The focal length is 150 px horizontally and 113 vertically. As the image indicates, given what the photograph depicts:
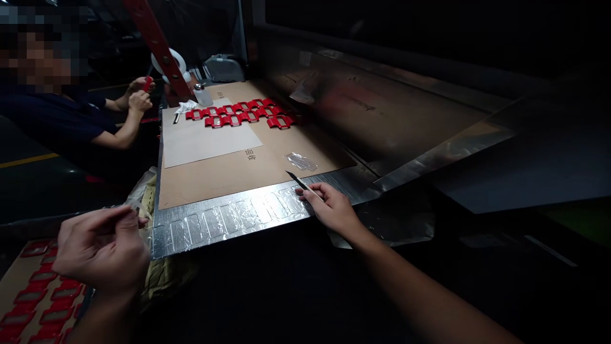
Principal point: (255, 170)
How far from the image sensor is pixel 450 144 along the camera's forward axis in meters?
0.219

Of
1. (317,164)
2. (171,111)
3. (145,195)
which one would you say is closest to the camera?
(317,164)

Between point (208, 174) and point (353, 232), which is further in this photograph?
point (208, 174)

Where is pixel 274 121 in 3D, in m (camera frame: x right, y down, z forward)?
(0.070, -0.237, 0.553)

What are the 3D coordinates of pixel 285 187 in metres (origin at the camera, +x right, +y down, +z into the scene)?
(0.075, 0.057, 0.388)

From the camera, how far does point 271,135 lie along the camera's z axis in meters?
0.530

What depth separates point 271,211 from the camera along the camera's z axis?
34.6 cm

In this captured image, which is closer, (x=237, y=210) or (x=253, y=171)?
(x=237, y=210)

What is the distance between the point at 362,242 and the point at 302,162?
27.0cm

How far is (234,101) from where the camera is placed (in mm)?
694

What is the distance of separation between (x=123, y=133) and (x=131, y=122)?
70 mm

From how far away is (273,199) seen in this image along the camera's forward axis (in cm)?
36.6

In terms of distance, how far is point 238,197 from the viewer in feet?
1.248

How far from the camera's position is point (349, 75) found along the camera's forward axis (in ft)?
1.146

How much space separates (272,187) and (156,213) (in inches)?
11.96

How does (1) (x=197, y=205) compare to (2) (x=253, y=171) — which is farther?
(2) (x=253, y=171)

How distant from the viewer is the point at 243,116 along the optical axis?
23.54 inches

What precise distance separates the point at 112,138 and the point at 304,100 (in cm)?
73.2

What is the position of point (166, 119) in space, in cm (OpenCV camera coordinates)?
(-37.4, -28.5, 62.7)

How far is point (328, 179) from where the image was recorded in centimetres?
39.6

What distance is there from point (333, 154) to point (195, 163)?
422 mm

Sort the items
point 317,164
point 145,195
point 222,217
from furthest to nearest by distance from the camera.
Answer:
point 145,195
point 317,164
point 222,217

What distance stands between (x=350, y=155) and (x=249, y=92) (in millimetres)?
624
